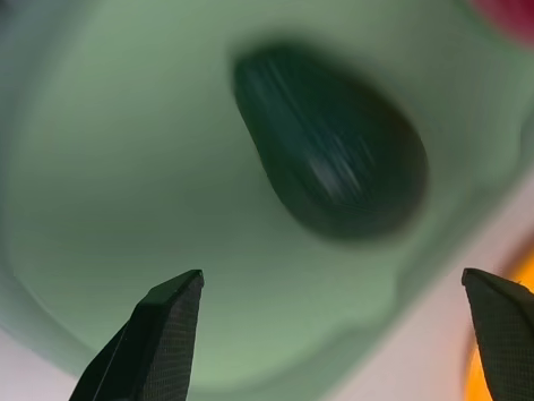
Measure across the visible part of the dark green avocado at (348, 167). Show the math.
Real size ≈ 9.3 cm
Edge pixels: (286, 43), (382, 234)
Apparent size = √((382 − 286)² + (234 − 43)²) = 214 px
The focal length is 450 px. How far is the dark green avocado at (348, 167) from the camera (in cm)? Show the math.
Distance from the camera = focal length × real size / apparent size = 450 × 9.3 / 214 = 19.6 cm
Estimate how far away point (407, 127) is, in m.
0.213
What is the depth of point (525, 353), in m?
0.092
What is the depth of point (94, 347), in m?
0.212
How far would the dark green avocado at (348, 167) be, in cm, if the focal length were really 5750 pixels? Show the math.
Distance from the camera = focal length × real size / apparent size = 5750 × 9.3 / 214 = 249.9 cm
